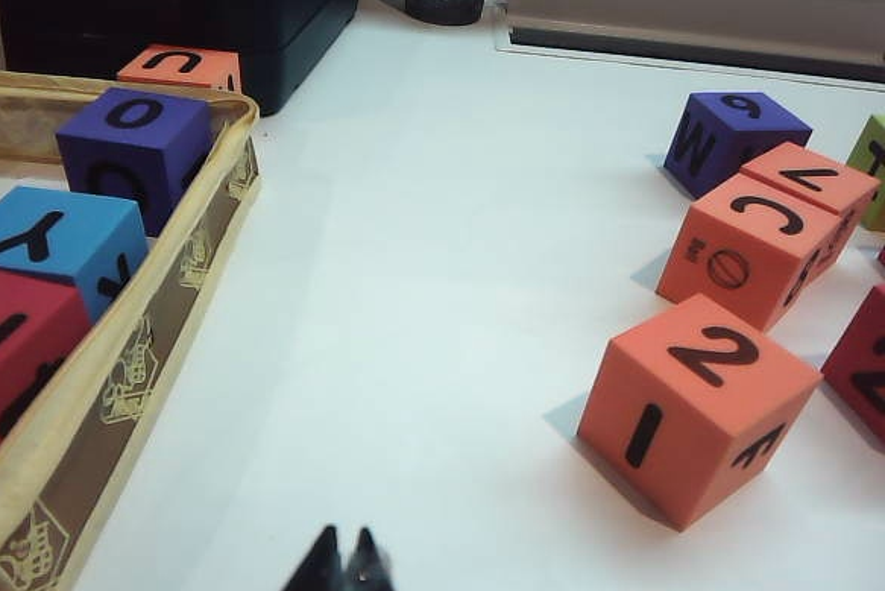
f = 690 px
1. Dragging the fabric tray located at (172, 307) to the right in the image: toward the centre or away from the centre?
toward the centre
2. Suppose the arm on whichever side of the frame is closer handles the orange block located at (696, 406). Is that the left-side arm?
no
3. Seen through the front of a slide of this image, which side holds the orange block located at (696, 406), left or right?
right
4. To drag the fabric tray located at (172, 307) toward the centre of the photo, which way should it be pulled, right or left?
right
